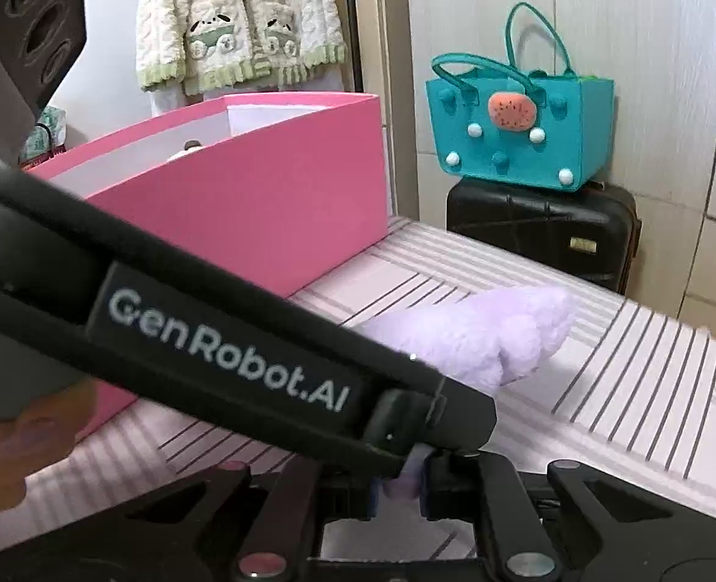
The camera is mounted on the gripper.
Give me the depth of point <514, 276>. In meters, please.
0.290 m.
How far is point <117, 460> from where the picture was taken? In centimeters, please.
18.8 cm.
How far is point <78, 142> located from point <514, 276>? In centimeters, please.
159.9 cm.
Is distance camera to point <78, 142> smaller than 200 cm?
Yes.
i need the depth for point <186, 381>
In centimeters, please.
5.4 cm.
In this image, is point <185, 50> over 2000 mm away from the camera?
No.
